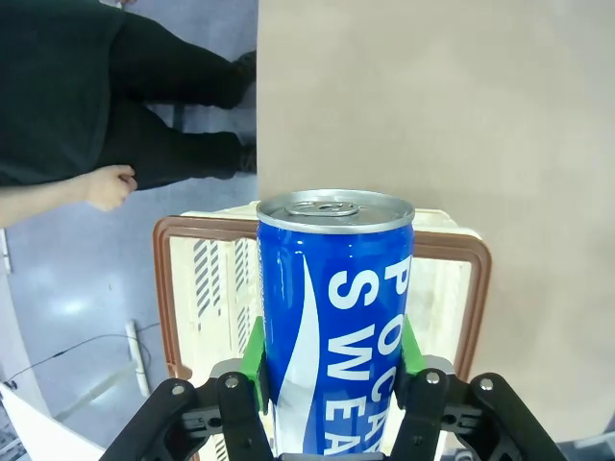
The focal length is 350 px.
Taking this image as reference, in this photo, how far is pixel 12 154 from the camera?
0.407m

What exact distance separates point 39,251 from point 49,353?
834mm

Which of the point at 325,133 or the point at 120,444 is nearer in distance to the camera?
the point at 120,444

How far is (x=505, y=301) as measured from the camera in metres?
0.388

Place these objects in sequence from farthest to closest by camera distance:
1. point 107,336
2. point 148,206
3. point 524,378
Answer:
point 107,336, point 148,206, point 524,378

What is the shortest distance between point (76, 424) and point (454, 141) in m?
3.053

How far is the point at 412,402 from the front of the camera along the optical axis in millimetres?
89

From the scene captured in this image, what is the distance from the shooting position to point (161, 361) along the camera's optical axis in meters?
1.659

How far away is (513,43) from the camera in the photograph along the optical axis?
329mm

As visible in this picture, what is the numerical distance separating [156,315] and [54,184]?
122.8 cm

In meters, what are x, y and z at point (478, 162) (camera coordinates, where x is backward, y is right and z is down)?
(-0.372, 0.202, -0.087)

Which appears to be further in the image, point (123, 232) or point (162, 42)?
point (123, 232)

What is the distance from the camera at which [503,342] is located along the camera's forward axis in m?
0.397

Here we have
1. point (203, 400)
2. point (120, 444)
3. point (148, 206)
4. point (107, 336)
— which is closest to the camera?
point (120, 444)

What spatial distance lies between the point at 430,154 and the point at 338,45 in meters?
0.177

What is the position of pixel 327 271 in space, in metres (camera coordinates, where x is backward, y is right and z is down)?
(-0.094, 0.006, 0.009)

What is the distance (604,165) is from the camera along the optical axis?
12.64 inches

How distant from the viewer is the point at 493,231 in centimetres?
38.0

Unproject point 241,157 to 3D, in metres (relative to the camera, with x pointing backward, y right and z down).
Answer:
(-1.284, -0.246, -0.302)

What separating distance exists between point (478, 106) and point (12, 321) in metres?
3.336

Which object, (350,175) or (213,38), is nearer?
(350,175)

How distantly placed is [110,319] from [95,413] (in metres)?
0.911

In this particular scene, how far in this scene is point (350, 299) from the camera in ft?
0.314
